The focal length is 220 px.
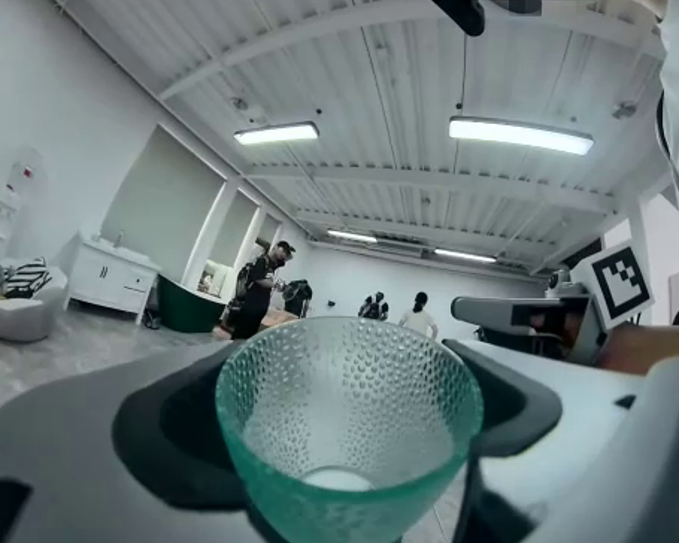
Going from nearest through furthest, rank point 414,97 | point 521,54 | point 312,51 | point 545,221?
1. point 521,54
2. point 312,51
3. point 414,97
4. point 545,221

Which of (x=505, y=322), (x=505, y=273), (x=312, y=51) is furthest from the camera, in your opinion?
(x=505, y=273)

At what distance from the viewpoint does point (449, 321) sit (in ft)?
15.600

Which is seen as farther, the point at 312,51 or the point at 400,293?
the point at 400,293

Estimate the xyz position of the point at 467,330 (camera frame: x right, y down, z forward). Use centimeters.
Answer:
(282.4, 138.2, 461.6)

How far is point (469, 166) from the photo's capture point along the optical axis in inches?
85.13

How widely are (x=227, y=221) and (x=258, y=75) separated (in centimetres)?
279.4

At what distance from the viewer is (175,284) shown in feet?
8.595

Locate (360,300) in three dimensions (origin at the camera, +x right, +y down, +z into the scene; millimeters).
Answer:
(492, 698, 5370)

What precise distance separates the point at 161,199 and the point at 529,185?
481.8 cm

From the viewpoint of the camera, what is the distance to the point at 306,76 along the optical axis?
1594 millimetres

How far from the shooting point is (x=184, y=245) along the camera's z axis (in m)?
3.250

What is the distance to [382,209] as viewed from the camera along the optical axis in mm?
3917

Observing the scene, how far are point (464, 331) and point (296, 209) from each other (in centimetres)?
473.7

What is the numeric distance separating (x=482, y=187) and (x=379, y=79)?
166.6 centimetres

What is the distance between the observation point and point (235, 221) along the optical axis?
4.094m

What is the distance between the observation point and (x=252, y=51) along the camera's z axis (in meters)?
1.234

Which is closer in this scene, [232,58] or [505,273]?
[232,58]

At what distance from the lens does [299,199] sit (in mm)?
4489

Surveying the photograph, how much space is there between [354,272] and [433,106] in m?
4.211

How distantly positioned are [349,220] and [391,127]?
2706 mm

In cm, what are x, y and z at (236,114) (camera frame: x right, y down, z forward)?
(-133.5, -194.5, 229.1)

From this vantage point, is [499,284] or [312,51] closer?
[312,51]
